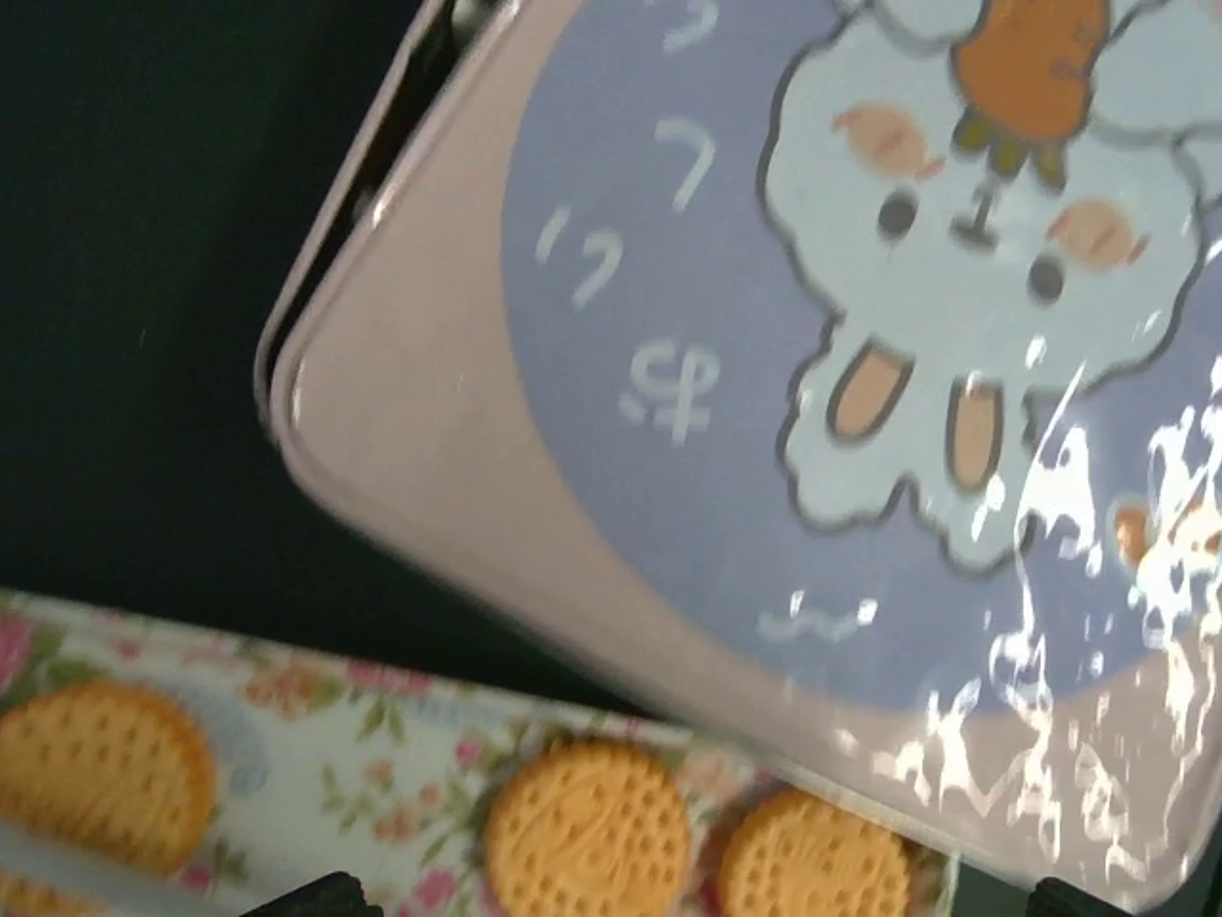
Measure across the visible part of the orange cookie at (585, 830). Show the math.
Physical span ~ 4.8 cm
Endpoints: (484, 830), (690, 830)
Span in the image = 690 - 484 = 206 px
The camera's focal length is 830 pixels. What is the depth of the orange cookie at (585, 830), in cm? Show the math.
Depth = focal length * physical span / span in the image = 830 * 4.8 / 206 = 19.3 cm
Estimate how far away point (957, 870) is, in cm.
22.3
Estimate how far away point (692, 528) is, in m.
0.144
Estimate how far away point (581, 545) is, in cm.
14.1
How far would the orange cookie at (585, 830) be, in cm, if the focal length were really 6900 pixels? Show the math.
Depth = focal length * physical span / span in the image = 6900 * 4.8 / 206 = 160.8 cm
